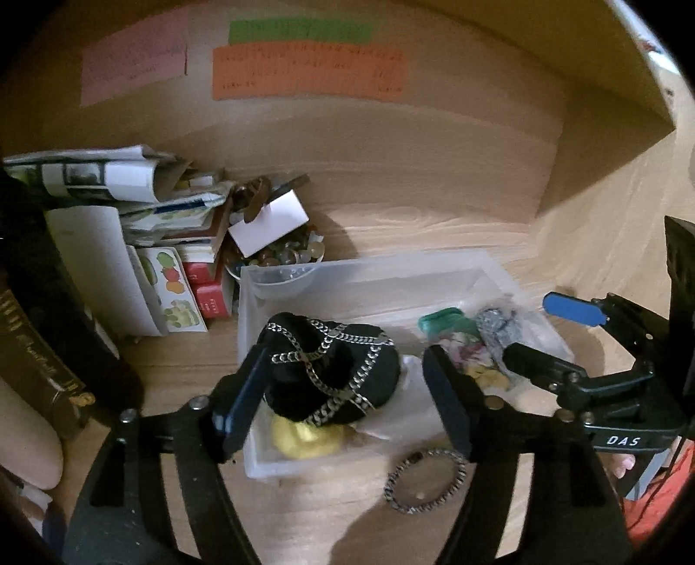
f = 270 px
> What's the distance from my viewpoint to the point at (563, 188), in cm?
32.6 cm
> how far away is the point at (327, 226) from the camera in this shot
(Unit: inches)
13.1 in
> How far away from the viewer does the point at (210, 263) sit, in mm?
212 mm
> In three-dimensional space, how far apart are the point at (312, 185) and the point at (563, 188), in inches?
16.5 in
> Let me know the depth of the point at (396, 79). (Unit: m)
0.229 m
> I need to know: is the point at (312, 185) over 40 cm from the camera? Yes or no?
no
